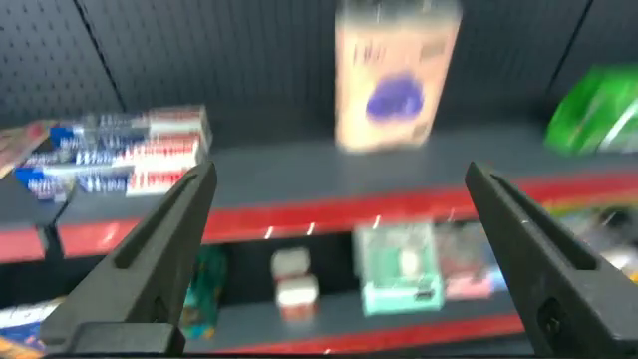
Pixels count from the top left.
**What's the depth of the point at (352, 121) in this frame? Answer in a sentence.**
The distance from the camera to the point at (352, 121) is 488 mm.

**Quick one: depth of the point at (581, 74)? Answer in a sentence.**
Looking through the camera, the point at (581, 74) is about 738 mm away.

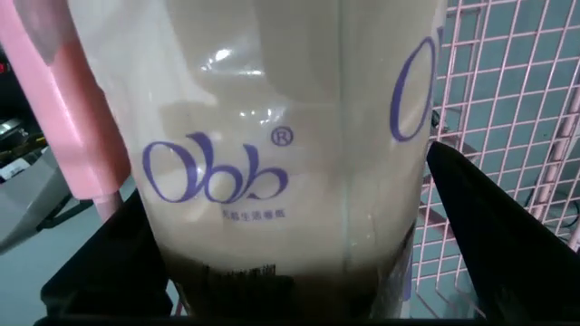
**What's the depth of the point at (29, 254) in this frame? Answer in a sentence.**
The distance from the camera to the point at (29, 254) is 701 mm.

**Quick one: depth of the point at (72, 209)? Answer in a sentence.**
Looking through the camera, the point at (72, 209) is about 688 mm away.

